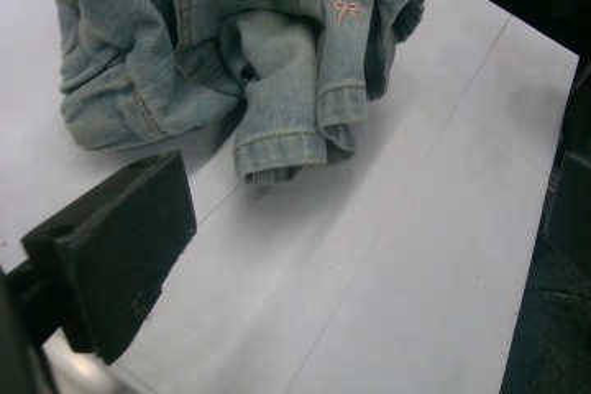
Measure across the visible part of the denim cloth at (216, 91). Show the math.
Real size ≈ 19.1 cm
Opposite edges: (63, 91), (384, 91)
Size in pixels = 384 − 63 = 321 px
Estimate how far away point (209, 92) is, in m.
0.216
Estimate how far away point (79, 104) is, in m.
0.179
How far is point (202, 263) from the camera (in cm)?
19.4
